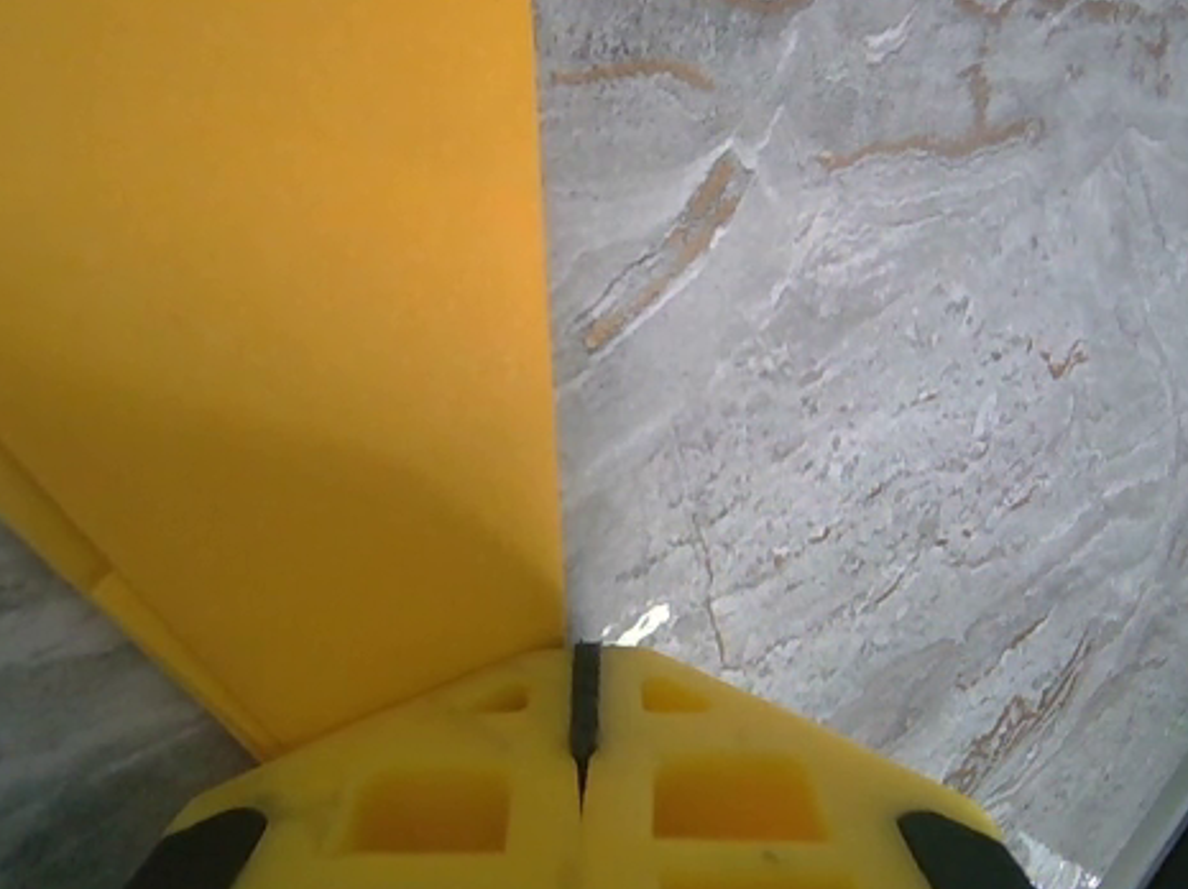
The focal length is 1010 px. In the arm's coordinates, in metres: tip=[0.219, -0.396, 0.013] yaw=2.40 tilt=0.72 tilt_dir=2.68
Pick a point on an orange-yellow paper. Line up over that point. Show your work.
Orange-yellow paper: pixel (139, 157)
Spot straight below the gripper: (562, 696)
Gap right in the picture: about -0.034 m
Gap up in the picture: about 0.053 m
Picture right, in the arm's axes = (cos(yaw), sin(yaw)) = (cos(2.40), sin(2.40)) = (-0.737, 0.675)
Picture up, in the arm's axes = (-sin(yaw), cos(yaw)) = (-0.675, -0.737)
Move = gap right * picture right + gap up * picture up = -0.034 * (-0.737, 0.675) + 0.053 * (-0.675, -0.737) = (-0.011, -0.062) m
Goal = tip + move = (0.219, -0.396) + (-0.011, -0.062) = (0.208, -0.458) m
Distance to move = sqrt((-0.011)^2 + (-0.062)^2) = 0.063 m
Lined up before the move (within 0.02 m)? 0.063 >= 0.02, so no
